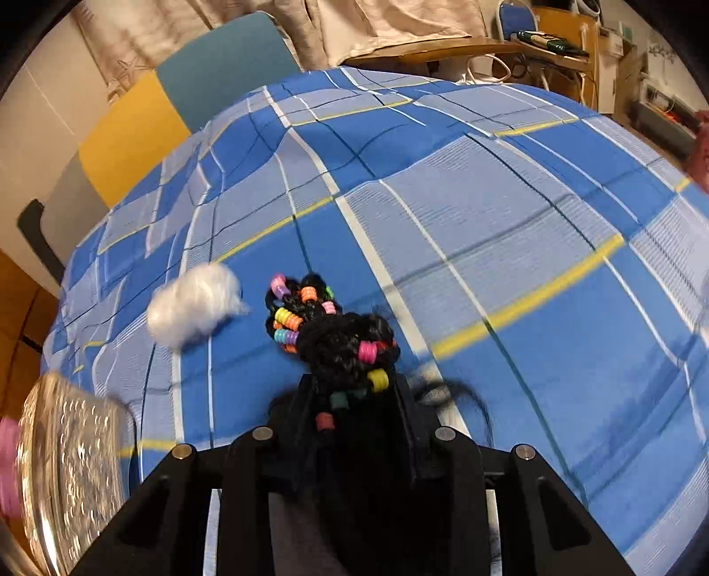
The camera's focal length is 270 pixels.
Taking depth into account, what's the distance between the checked tabletop seen at (532, 231) and the surface at (274, 482)? Tell me briefly.

Close to 18.7 cm.

Estimate depth: the checked tabletop seen at (532, 231). Answer in a sentence.

I'd estimate 14.3 cm.

Which has the lower depth value, the beaded black braid seen at (337, 332) or the surface at (332, 208)? Answer in a sentence.

That's the beaded black braid seen at (337, 332).

